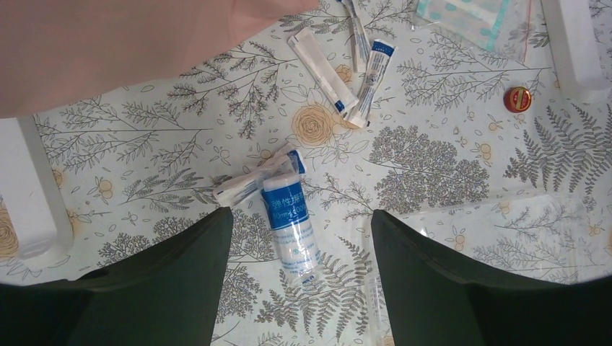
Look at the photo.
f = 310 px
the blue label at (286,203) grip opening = 3.2 cm.
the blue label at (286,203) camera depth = 25.3 cm.
